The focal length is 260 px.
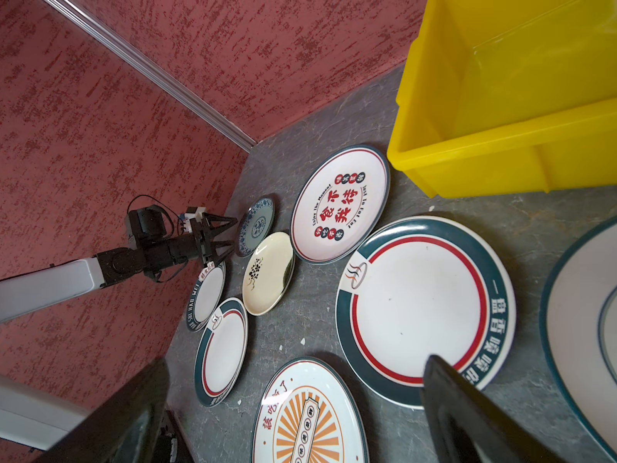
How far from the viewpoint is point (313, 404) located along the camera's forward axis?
321 millimetres

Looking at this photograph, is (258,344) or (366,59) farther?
(366,59)

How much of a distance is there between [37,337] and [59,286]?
1.062ft

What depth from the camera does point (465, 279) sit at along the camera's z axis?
25.9 centimetres

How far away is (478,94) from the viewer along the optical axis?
328mm

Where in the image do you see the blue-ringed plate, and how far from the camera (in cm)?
[587, 313], 19.4 cm

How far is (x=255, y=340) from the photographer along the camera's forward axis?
461 mm

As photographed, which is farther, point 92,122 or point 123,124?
point 123,124

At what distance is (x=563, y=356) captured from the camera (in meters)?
0.189

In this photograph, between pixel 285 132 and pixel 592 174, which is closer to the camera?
pixel 592 174

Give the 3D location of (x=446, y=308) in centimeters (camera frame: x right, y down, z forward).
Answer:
(13.2, 6.9, 26.1)

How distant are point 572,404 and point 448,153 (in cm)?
17.6

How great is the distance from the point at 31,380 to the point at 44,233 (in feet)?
1.055

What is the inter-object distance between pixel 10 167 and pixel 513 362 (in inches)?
36.79

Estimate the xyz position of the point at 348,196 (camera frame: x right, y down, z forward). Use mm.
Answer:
(63, -55, 429)

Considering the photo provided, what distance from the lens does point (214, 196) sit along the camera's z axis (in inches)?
33.90

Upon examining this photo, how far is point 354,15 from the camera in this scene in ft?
1.485

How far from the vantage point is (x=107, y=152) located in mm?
664
